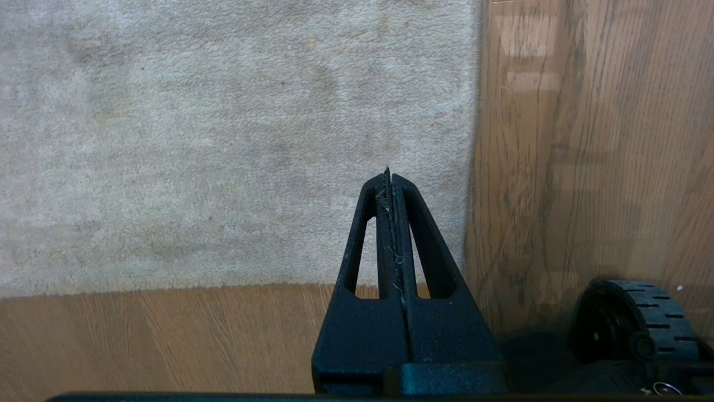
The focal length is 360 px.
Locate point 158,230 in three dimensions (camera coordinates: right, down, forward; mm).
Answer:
(-278, 32, 504)

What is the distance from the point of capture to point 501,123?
1.435 feet

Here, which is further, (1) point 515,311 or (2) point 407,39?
(1) point 515,311

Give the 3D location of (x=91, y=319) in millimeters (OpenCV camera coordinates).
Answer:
(-451, 190, 608)

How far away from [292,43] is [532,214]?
1.219 feet

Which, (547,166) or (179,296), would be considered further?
(179,296)

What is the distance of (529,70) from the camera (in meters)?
0.412

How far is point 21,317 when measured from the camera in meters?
0.613

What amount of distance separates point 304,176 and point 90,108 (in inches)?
10.77

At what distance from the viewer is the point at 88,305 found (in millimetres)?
598

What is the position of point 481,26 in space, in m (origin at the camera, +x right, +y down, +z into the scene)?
(0.135, -0.197, 0.392)

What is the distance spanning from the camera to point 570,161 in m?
0.452

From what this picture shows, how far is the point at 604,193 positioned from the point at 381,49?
13.39 inches

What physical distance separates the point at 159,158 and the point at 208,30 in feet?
0.559

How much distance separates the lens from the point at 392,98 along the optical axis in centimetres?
41.9

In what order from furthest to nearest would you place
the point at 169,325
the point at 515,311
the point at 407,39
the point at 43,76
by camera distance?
the point at 169,325, the point at 515,311, the point at 43,76, the point at 407,39

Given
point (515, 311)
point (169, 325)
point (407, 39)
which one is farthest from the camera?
point (169, 325)

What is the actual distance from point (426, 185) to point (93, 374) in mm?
681

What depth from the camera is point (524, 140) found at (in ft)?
1.459

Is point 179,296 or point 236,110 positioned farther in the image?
point 179,296

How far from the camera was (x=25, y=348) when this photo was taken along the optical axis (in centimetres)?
64.0

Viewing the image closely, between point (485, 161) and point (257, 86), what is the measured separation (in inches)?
11.51

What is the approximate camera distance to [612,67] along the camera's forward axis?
407mm
